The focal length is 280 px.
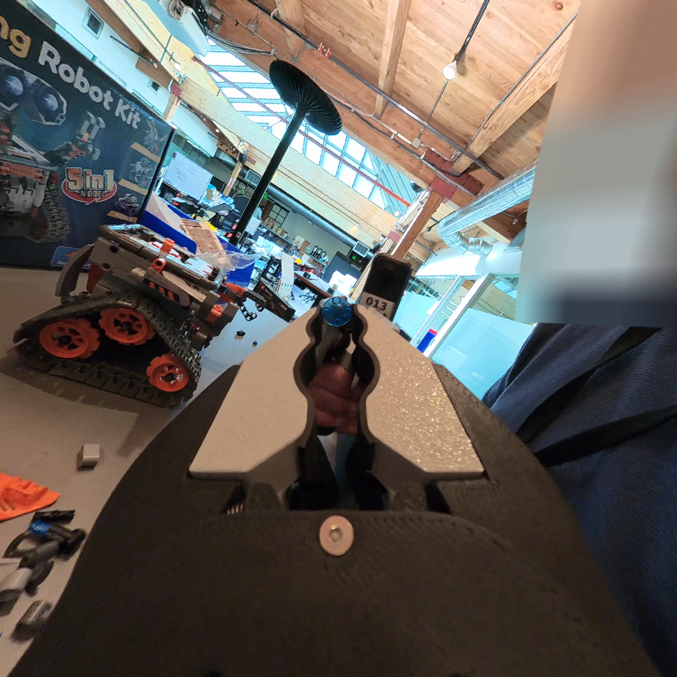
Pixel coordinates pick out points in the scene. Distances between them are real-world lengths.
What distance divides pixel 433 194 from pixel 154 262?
4.290m

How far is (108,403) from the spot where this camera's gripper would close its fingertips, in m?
0.212

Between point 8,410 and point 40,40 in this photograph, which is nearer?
point 8,410

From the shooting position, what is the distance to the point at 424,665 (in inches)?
1.45

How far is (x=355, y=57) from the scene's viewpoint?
3.310 meters

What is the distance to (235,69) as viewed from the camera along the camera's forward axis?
460.8 cm

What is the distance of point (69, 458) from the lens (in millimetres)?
178

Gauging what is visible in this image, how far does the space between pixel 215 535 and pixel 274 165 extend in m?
1.730

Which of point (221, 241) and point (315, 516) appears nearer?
point (315, 516)

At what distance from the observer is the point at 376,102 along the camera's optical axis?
3.359 metres

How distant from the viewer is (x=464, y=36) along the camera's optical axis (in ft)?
7.722

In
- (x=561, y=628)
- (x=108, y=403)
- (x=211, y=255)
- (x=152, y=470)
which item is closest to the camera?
(x=561, y=628)

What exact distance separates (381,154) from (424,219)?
102.7 centimetres

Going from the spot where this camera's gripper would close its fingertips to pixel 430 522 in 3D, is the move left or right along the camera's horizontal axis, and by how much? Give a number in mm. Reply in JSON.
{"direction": "right", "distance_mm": 16}

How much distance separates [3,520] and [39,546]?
25 mm

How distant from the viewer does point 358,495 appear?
27.1 cm

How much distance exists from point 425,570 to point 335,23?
4.511 m

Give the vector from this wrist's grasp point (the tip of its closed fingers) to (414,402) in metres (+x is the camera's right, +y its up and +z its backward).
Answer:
(0.021, -0.034, 0.071)

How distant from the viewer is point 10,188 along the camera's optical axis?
0.270 meters

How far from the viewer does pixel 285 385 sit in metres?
0.086

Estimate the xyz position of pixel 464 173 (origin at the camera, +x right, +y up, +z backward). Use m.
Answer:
(1.695, 2.215, -3.809)

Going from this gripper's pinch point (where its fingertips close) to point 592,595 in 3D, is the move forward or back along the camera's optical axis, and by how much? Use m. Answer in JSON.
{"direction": "back", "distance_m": 0.106}

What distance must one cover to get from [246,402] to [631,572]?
228 mm

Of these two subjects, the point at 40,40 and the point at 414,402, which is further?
the point at 40,40

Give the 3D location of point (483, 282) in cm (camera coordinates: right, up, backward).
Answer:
(207.9, 80.3, -408.0)

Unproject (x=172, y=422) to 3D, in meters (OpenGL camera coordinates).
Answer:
(-0.043, -0.022, -0.075)

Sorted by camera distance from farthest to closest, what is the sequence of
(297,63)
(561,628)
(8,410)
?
(297,63), (8,410), (561,628)
